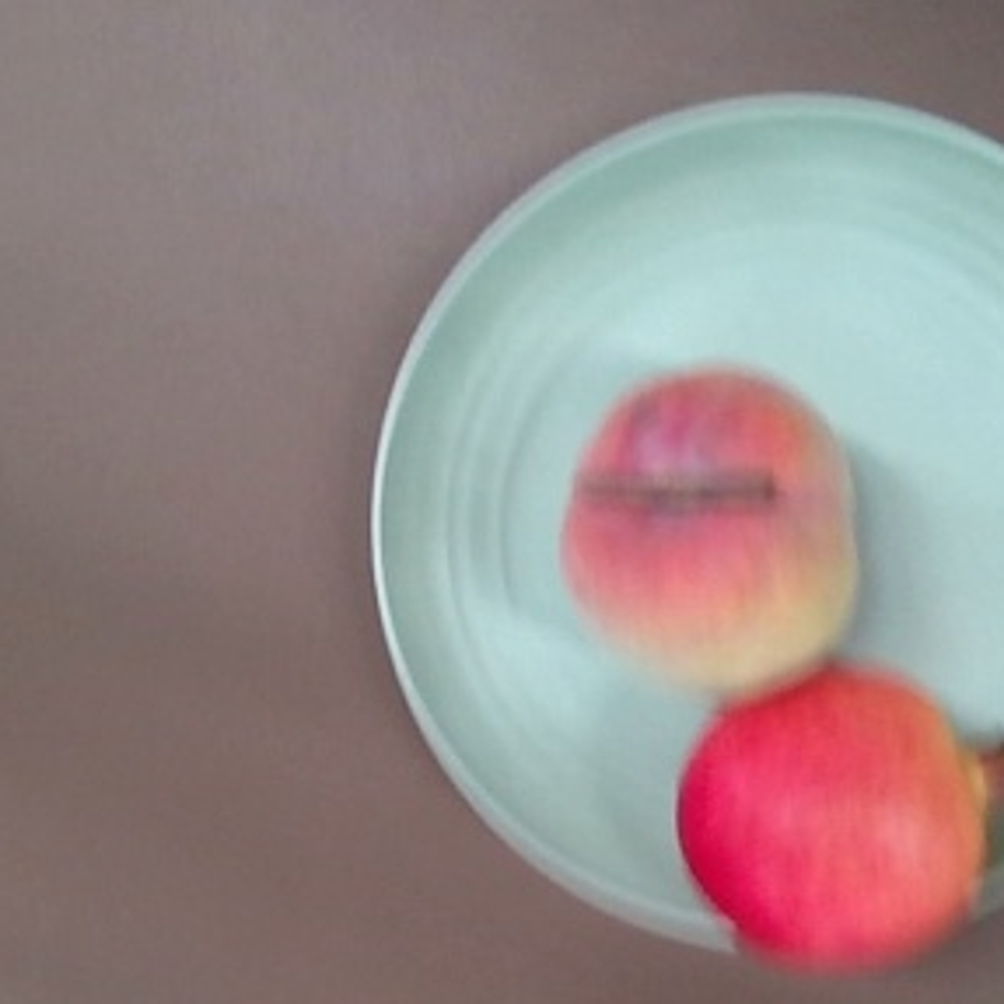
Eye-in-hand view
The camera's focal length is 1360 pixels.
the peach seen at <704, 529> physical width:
7.3 centimeters.
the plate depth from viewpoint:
37.4 centimeters.
